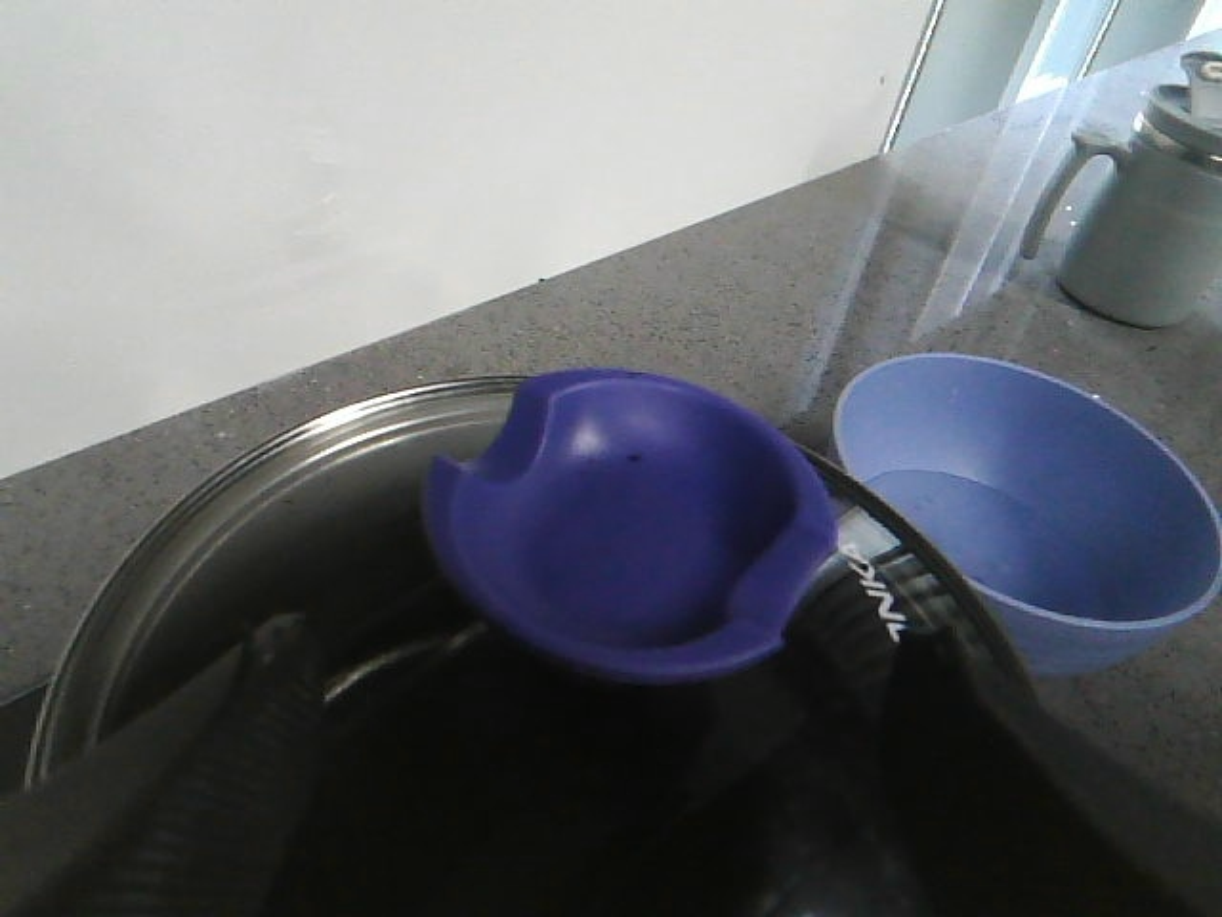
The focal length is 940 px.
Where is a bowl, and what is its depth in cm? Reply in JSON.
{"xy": [1072, 516], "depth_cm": 41.5}
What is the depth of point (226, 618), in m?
0.17
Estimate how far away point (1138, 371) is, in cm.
56.8
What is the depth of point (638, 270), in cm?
55.5
